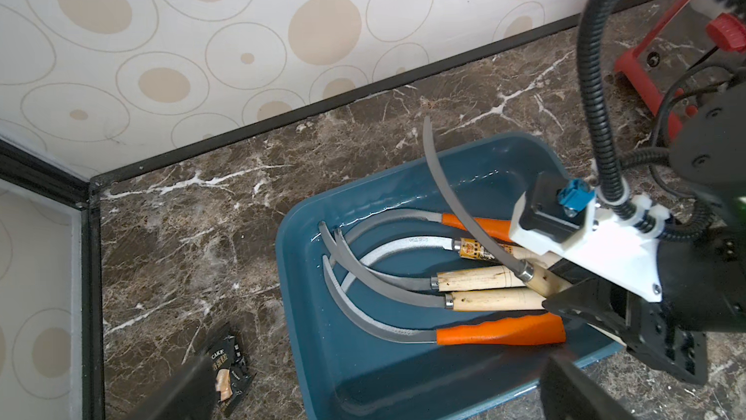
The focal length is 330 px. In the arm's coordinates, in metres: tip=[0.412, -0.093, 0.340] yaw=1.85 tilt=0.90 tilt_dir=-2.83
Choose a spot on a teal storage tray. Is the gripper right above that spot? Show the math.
Teal storage tray: at (371, 397)
Going straight down, the gripper lands at: (391, 355)
Error right in the picture ~ -0.024 m
Error up in the picture ~ -0.040 m
Picture right, in the arm's axes = (cos(yaw), sin(yaw)) = (cos(1.85), sin(1.85)) = (-0.276, 0.961)
Picture up, in the arm's axes = (-sin(yaw), cos(yaw)) = (-0.961, -0.276)
Move = error right * picture right + error up * picture up = -0.024 * (-0.276, 0.961) + (-0.040) * (-0.961, -0.276) = (0.045, -0.012) m
Target = tip + move = (0.412, -0.093) + (0.045, -0.012) = (0.457, -0.105) m
Length of the move = sqrt(0.045**2 + (-0.012)**2) = 0.047 m
Lined up (within 0.02 m)? 0.047 >= 0.02, so no
